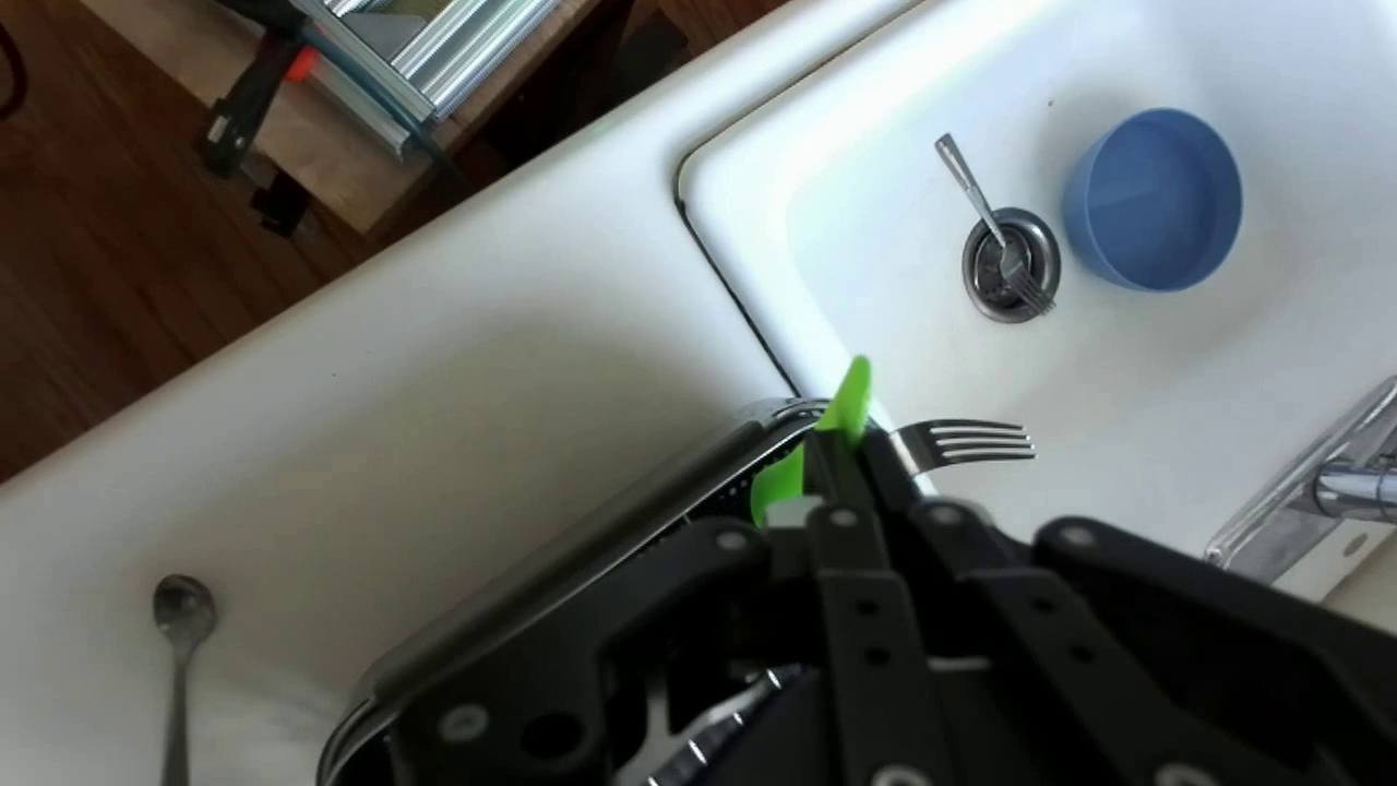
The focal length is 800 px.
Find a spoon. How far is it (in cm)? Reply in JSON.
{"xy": [187, 615], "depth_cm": 42.9}
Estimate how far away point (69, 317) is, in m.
1.23
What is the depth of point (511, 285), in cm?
48.0
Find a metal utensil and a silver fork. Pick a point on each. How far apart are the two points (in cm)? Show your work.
Metal utensil: pixel (1021, 282), depth ≈ 79.0 cm
Silver fork: pixel (943, 443), depth ≈ 36.5 cm
Difference in the image plane ≈ 24.5 cm
Depth difference = 79.0 - 36.5 = 42.5 cm
Straight-line distance = √(difference in the image plane² + depth difference²) = √(24.5² + 42.5²) = 49.1 cm
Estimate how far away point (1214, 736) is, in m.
0.07
